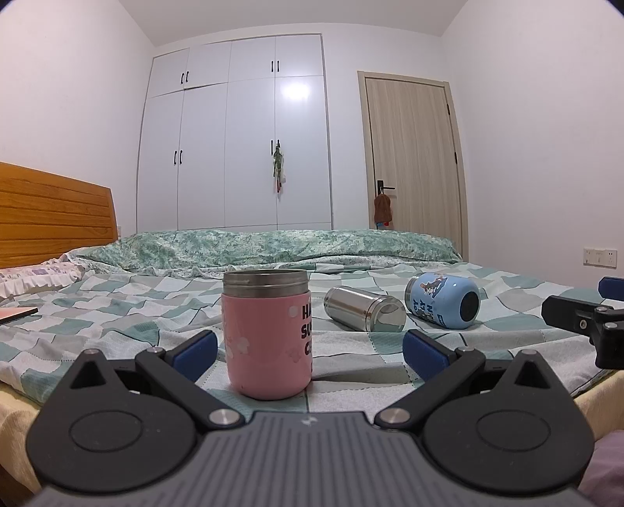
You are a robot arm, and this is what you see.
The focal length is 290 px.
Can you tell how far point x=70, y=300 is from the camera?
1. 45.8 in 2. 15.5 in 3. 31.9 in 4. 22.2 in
4
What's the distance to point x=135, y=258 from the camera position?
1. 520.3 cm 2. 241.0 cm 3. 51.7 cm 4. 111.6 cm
4
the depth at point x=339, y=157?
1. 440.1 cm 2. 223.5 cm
2
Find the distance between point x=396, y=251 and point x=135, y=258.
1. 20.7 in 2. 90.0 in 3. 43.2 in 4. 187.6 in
3
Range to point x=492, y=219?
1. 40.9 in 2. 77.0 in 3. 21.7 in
2
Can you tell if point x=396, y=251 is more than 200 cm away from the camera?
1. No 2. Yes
1
